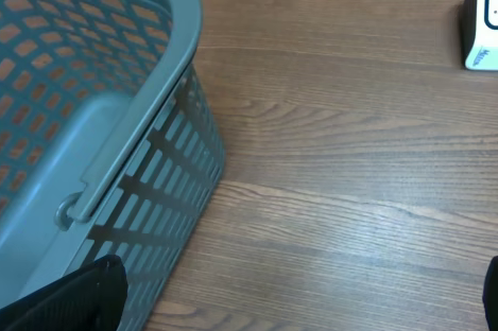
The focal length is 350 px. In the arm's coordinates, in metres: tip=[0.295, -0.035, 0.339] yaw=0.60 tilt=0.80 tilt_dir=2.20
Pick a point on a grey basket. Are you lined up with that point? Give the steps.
Grey basket: at (99, 19)
Where the gripper would land if lowered straight down: (306, 276)
Offset right in the image ≈ -0.191 m
Offset up in the image ≈ 0.223 m
Image right, in the arm's axes = (cos(yaw), sin(yaw)) = (cos(0.60), sin(0.60)) = (0.825, 0.565)
Image up, in the arm's axes = (-sin(yaw), cos(yaw)) = (-0.565, 0.825)
Move = offset right · image right + offset up · image up = -0.191 · (0.825, 0.565) + 0.223 · (-0.565, 0.825) = (-0.284, 0.076) m
Target = tip + move = (0.295, -0.035) + (-0.284, 0.076) = (0.011, 0.041) m
Distance to move = √((-0.284)² + 0.076²) = 0.294 m
Lined up (within 0.02 m)? 0.294 ≥ 0.02, so no
